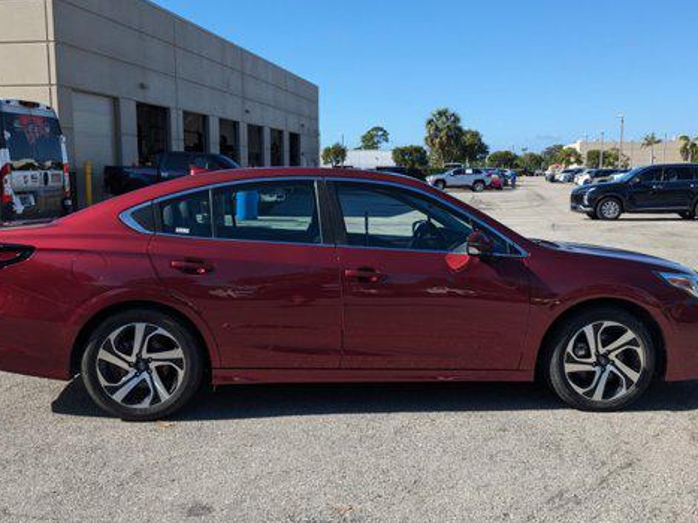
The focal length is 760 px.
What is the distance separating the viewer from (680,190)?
2319 centimetres

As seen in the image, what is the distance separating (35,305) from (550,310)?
3.15 metres

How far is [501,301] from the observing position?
4.68m

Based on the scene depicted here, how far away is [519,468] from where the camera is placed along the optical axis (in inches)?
155

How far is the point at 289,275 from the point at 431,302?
879 millimetres

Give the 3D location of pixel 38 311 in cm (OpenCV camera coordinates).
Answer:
(-188, 30, 465)

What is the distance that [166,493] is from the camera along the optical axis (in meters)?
3.69

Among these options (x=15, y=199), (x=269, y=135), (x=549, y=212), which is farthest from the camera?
(x=269, y=135)

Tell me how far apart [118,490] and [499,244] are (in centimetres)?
263

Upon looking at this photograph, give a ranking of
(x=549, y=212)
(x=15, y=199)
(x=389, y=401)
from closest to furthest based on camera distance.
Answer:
(x=389, y=401) < (x=15, y=199) < (x=549, y=212)

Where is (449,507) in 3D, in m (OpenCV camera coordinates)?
(0.47, 1.15, 3.51)

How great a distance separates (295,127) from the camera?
1877 inches

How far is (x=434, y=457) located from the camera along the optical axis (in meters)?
4.09

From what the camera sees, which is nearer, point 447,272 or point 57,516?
point 57,516

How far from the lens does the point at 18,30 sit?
21.2 metres

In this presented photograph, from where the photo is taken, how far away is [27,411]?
16.2 feet

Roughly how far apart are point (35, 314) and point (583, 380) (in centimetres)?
343

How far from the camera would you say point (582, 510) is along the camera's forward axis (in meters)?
3.47

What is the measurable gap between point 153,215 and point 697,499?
343cm

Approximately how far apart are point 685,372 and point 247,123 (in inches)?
1378

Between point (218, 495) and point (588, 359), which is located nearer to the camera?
point (218, 495)

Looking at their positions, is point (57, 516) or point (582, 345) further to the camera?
point (582, 345)

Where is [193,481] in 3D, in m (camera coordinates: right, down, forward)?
(-0.78, 1.11, 3.82)
